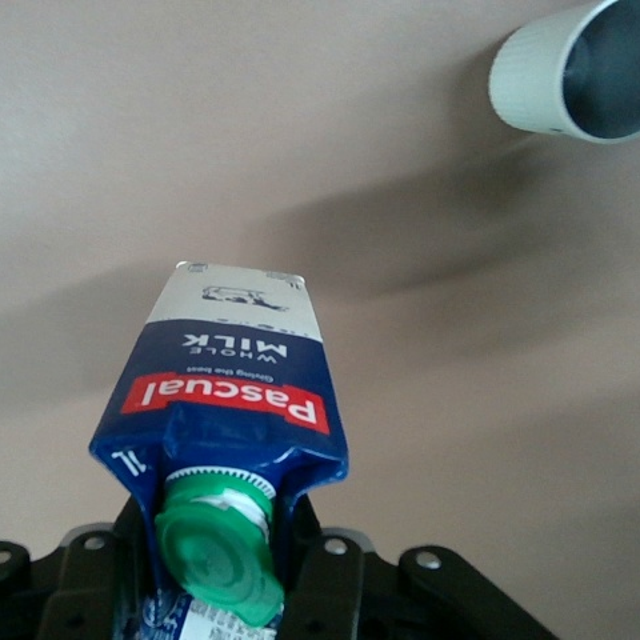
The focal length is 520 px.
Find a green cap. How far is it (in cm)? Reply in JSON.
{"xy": [214, 547], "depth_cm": 12.0}
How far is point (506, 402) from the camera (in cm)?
50.4
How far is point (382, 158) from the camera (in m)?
0.406
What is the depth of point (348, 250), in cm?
43.6
